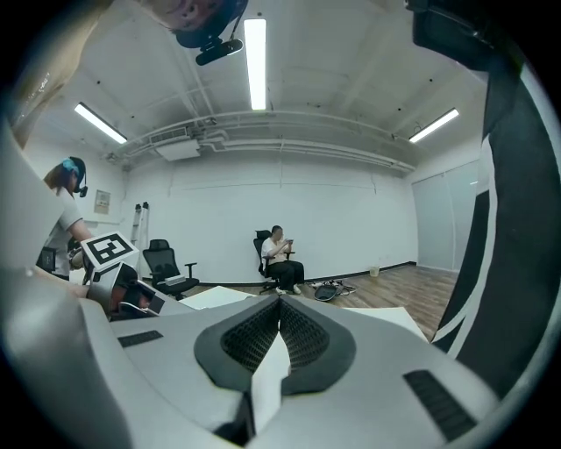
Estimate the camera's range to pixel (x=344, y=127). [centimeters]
235.7 centimeters
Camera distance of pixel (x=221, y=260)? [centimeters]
241.7 centimeters
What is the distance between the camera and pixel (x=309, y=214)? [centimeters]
268.1 centimeters
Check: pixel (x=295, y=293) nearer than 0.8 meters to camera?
Nope
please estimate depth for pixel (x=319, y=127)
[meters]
2.406 meters
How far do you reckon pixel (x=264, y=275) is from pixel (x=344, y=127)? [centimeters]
344.9 centimeters
